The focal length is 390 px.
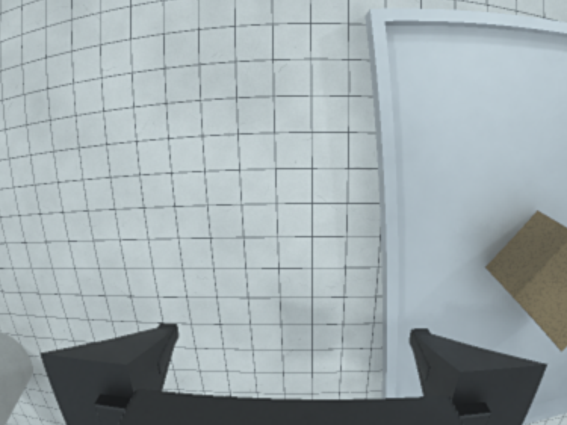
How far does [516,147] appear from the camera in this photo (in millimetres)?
201

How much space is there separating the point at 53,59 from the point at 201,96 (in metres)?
0.10

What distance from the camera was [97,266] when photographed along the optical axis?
23.9 cm

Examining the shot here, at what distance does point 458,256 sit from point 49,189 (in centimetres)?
26.1

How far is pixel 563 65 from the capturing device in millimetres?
184

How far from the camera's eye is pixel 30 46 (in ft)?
0.65

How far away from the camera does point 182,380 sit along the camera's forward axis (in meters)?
0.26

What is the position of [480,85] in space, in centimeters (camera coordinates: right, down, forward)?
(10.7, -7.3, 19.3)

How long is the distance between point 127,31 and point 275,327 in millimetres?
201

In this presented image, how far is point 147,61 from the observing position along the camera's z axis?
0.661 ft

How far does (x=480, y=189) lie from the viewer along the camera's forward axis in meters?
0.21

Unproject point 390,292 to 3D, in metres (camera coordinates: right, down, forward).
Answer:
(0.061, 0.045, 0.216)

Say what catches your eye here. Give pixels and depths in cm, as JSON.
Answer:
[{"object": "box", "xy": [552, 279], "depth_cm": 17.8}, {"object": "tray", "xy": [516, 156], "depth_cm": 20.3}]

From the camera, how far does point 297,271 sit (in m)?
0.23
